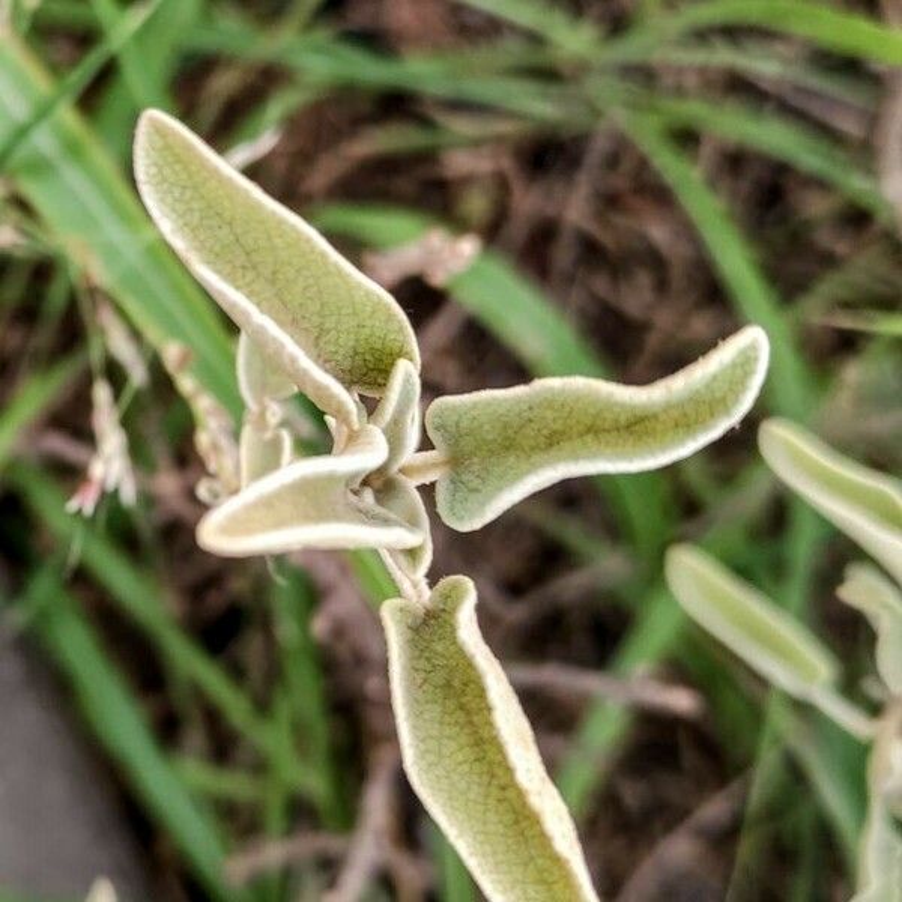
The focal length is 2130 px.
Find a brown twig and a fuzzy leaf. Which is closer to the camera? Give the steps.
Brown twig: pixel (609, 689), depth ≈ 30.1 cm
Fuzzy leaf: pixel (585, 429), depth ≈ 19.8 cm
Comparison: 19.8 < 30.1
Answer: fuzzy leaf
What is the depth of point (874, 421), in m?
0.30
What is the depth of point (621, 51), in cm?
31.9
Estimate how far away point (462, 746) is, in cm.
19.6
